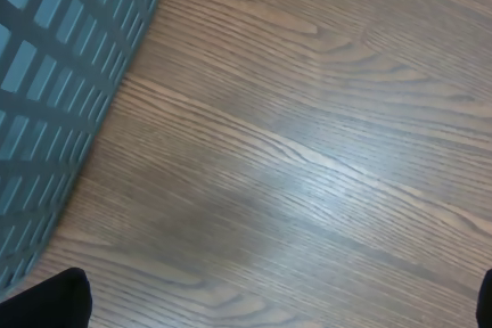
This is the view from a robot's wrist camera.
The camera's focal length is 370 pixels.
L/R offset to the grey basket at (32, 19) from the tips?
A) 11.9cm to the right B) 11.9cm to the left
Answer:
B) 11.9cm to the left
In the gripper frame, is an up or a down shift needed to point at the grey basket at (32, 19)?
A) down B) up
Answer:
B) up
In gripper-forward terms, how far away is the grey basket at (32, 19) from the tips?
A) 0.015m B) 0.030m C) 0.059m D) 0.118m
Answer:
D) 0.118m
